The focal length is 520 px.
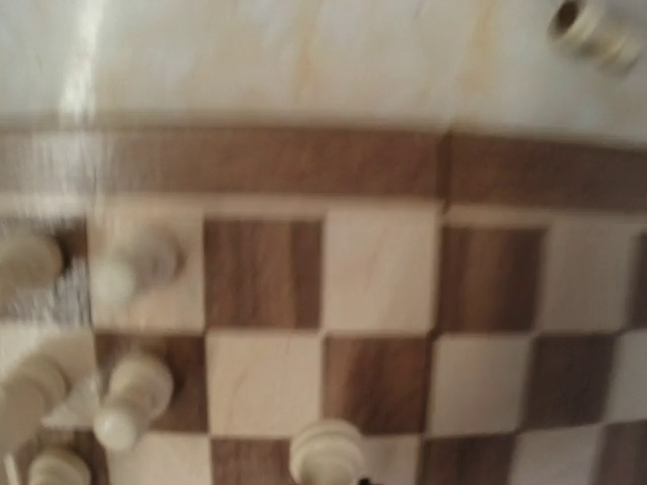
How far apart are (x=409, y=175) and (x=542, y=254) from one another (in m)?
0.042

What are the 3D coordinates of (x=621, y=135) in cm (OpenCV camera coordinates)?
(9.9, -3.5, 15.3)

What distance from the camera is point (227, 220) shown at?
0.407 ft

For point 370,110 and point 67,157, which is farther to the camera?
point 370,110

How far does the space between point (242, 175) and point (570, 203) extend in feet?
0.282

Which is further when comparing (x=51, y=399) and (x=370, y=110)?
(x=370, y=110)

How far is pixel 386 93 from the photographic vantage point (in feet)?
0.481

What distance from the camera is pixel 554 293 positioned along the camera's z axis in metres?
0.133

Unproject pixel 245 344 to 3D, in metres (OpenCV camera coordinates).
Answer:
(-0.019, 0.026, 0.129)

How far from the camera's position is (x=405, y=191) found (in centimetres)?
12.6

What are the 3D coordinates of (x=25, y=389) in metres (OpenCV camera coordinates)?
(-0.071, 0.036, 0.113)

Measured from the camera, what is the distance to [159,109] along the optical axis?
0.143 m

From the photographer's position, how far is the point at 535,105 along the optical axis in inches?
5.90

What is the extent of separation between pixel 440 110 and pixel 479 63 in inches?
0.77

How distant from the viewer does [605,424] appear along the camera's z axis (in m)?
0.142

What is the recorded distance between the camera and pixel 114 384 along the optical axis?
124 mm

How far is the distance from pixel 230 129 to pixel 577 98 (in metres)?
0.109

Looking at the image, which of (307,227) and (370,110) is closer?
(307,227)

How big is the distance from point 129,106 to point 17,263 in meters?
0.058

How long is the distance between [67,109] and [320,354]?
4.00 inches

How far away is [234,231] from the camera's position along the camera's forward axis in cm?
12.4
